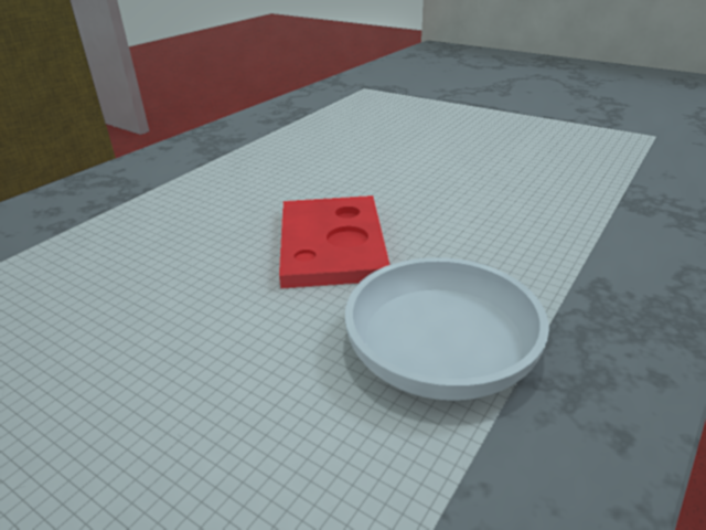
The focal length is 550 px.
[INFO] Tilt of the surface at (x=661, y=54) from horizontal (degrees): 90
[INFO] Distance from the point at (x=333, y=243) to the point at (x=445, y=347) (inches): 5
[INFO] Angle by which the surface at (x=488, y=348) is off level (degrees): 0
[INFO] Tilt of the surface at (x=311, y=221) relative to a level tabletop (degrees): 0
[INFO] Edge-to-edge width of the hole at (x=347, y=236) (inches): 1
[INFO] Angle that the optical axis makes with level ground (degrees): 34
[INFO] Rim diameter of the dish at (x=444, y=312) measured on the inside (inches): 4
